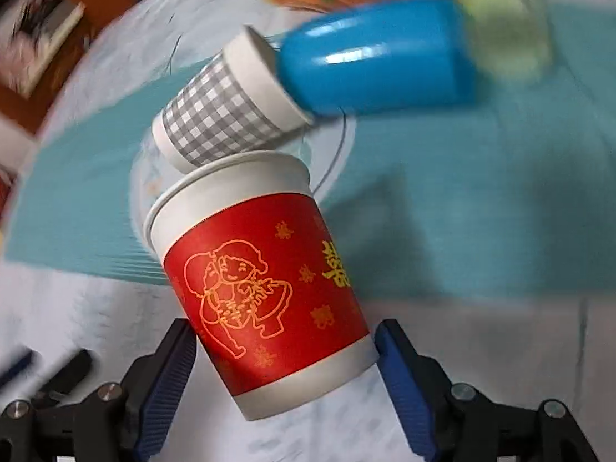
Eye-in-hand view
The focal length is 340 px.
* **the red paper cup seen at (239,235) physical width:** 2.1 inches.
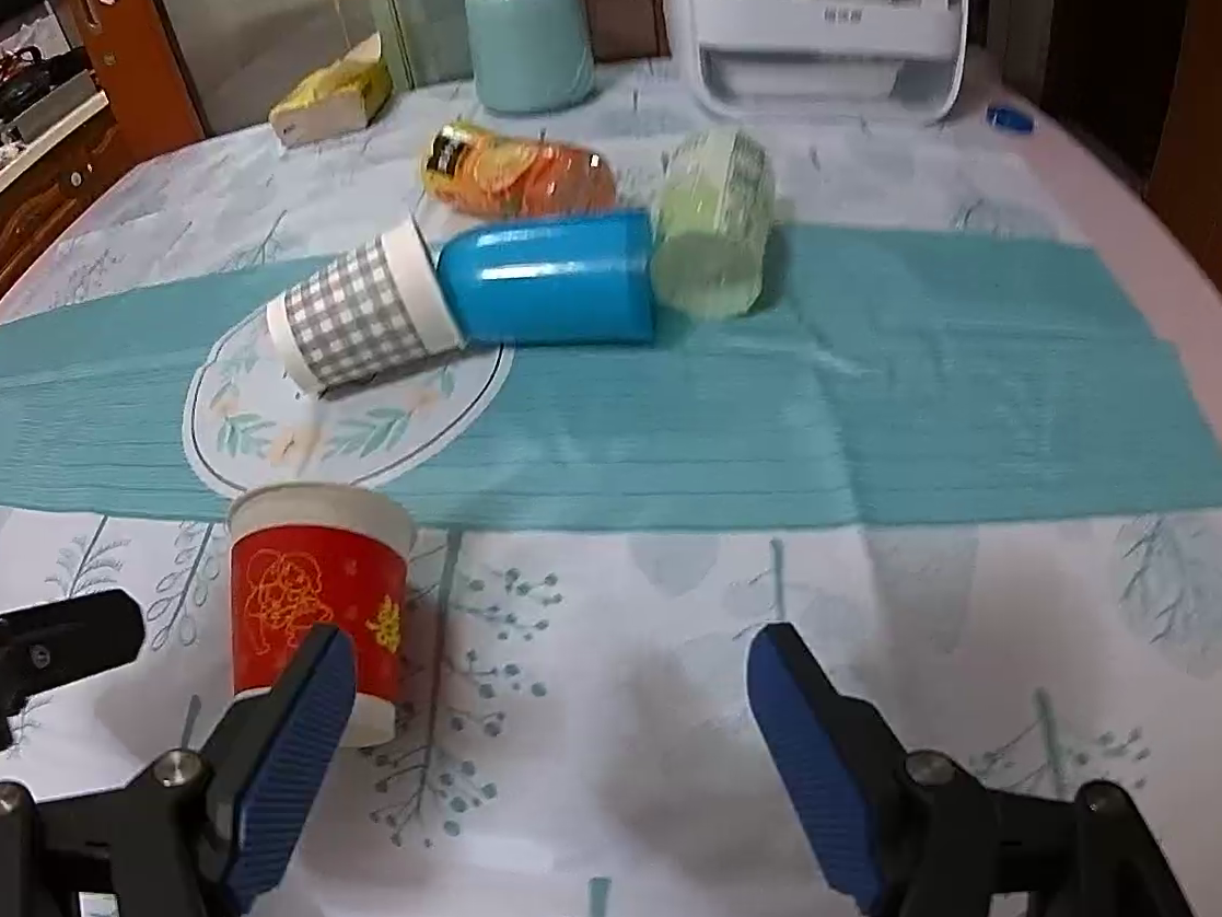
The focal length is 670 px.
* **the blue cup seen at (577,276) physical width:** 2.4 inches.
